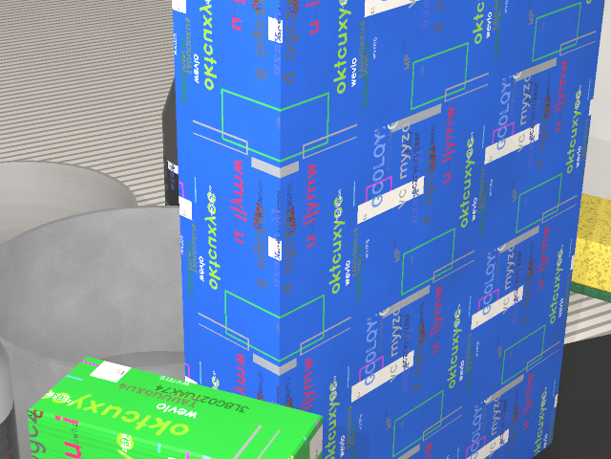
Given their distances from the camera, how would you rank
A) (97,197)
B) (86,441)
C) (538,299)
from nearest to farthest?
(86,441)
(538,299)
(97,197)

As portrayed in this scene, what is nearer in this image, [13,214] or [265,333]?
[265,333]

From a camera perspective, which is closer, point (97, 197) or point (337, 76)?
point (337, 76)

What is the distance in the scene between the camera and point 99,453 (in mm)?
418

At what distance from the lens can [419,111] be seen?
489 millimetres

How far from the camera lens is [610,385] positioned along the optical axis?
72.2cm

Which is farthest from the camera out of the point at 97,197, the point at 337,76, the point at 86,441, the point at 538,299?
the point at 97,197

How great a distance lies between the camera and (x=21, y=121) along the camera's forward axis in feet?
3.52

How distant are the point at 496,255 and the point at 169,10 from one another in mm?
874

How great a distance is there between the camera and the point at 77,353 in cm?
72.4

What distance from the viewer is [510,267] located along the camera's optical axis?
0.58 metres

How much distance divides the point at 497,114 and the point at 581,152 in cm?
8.1

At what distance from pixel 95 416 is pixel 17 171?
0.50 meters

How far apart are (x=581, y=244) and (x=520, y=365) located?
0.21 meters

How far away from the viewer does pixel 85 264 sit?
2.315 ft

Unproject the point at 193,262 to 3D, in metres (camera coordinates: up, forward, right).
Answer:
(-0.013, 0.491, -0.043)

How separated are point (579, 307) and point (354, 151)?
0.38 m

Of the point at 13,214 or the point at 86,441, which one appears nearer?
the point at 86,441

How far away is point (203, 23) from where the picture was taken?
443 mm

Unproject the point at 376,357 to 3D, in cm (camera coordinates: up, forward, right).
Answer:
(-5.2, 52.1, 2.9)

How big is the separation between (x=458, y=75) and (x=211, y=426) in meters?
0.18

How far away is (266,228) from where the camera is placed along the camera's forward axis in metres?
0.45

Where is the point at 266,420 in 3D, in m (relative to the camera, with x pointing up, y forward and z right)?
(-0.063, 0.419, -0.013)
